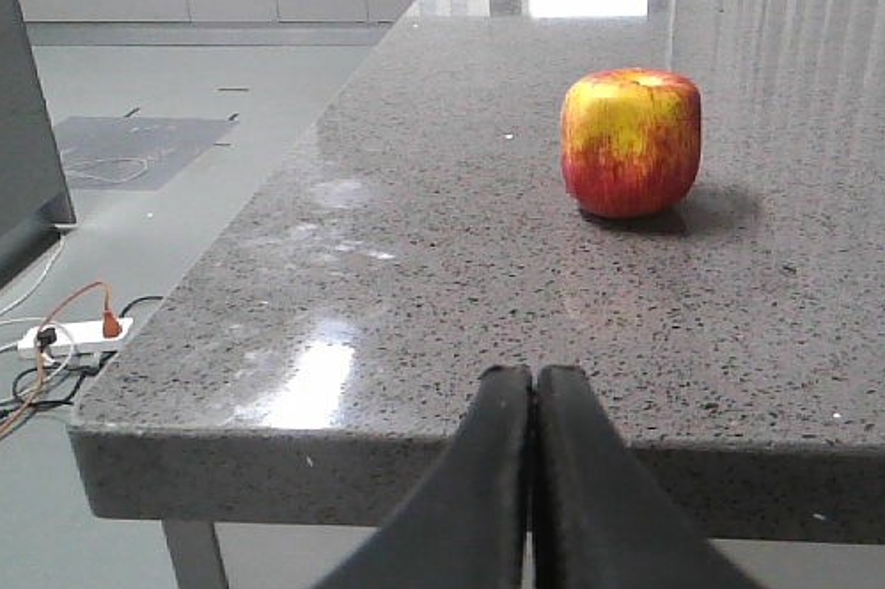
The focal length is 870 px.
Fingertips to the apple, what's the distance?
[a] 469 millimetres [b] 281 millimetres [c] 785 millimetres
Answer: [b] 281 millimetres
